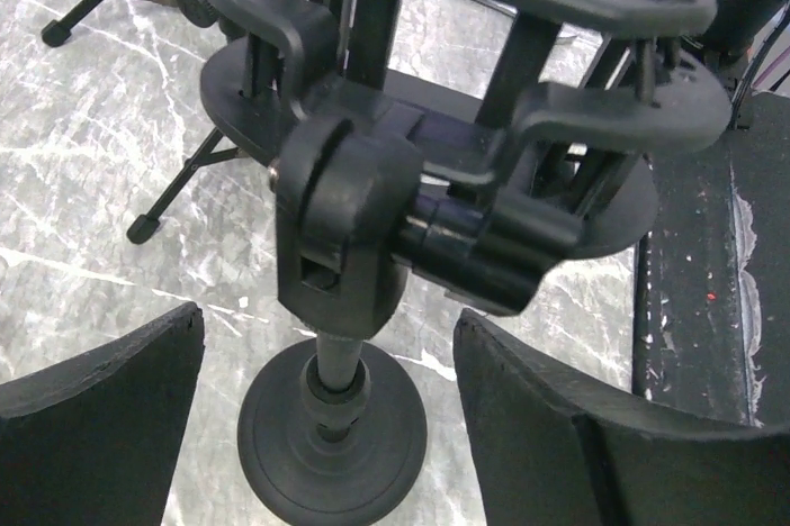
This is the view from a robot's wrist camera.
Is the round-base stand seen at (324, 483) positioned less than 90 mm from the arm's fingertips? Yes or no? Answer: No.
